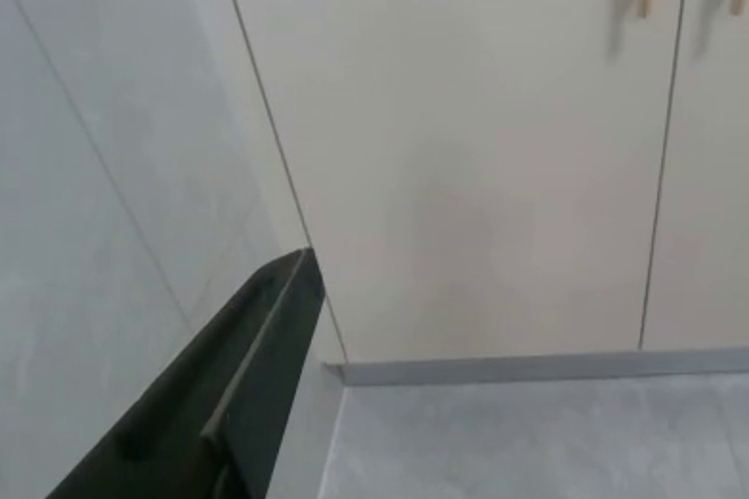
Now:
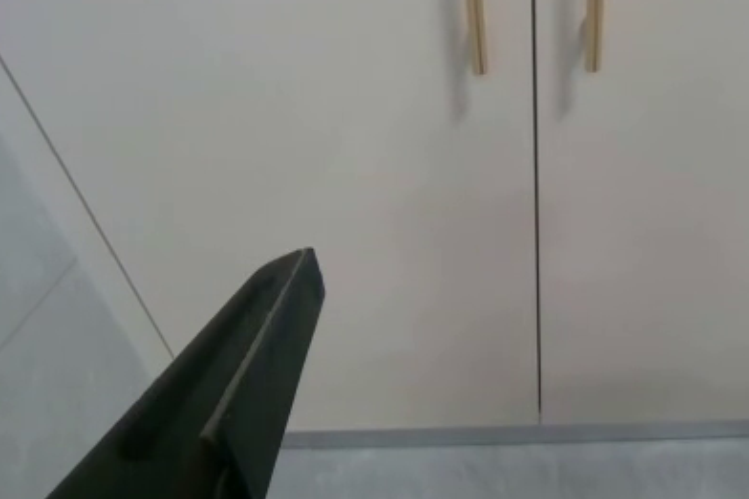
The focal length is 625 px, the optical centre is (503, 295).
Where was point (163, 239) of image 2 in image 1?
[339, 170]
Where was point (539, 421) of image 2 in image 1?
[640, 348]
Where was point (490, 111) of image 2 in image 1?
[640, 51]
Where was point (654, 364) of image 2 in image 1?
[748, 289]
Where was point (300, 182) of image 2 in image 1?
[469, 116]
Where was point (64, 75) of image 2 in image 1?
[286, 18]
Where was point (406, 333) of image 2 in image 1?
[535, 260]
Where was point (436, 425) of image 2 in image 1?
[547, 352]
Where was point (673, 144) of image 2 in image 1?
out of view
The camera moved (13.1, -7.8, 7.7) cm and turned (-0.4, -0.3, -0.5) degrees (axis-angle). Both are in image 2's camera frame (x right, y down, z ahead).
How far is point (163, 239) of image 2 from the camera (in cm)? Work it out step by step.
In image 1: (339, 170)
Lens distortion: small
Corrected for the turn = (339, 170) rotated by (0.4, 0.3, 0.5) degrees = (343, 164)
Shift in x = 343 - 163 = 180 px
Pixels from centre = 343 - 503 = -160 px
Depth = (focal length · move right - pixels from centre · move ahead) / shift = (625 · 13.1 - (-160) · 7.7) / 180 = (8187.5 - (-1232)) / 180 = 9419.5 / 180 = 52.3 cm
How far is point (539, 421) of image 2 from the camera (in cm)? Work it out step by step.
In image 1: (640, 348)
Lens distortion: small
Corrected for the turn = (640, 348) rotated by (0.4, 0.3, 0.5) degrees = (643, 345)
Shift in x = 643 - 539 = 104 px
Pixels from centre = 643 - 503 = 140 px
Depth = (focal length · move right - pixels from centre · move ahead) / shift = (625 · 13.1 - 140 · 7.7) / 104 = (8187.5 - 1078) / 104 = 7109.5 / 104 = 68.4 cm
